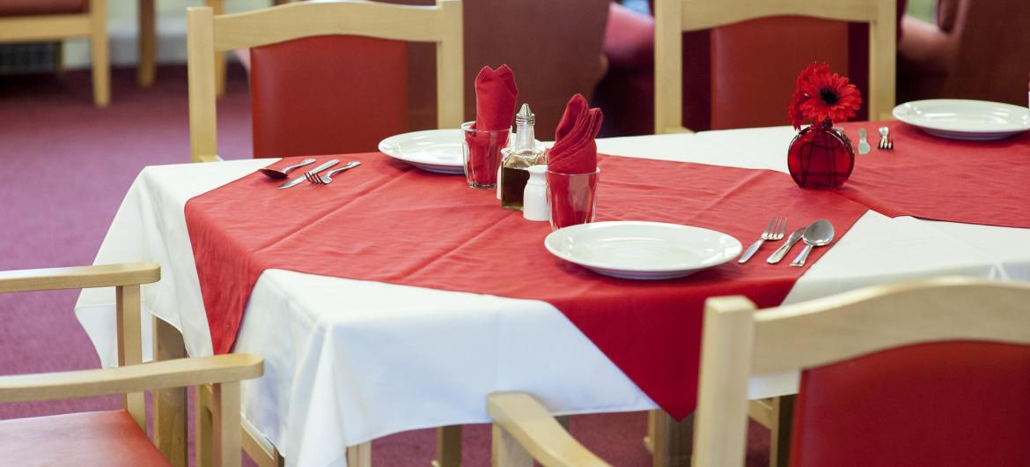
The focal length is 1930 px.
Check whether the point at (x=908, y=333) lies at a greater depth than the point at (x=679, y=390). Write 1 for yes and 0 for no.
0
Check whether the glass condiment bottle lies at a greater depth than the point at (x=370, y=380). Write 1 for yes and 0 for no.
1
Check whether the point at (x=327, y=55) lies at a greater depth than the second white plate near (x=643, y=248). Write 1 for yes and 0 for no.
1
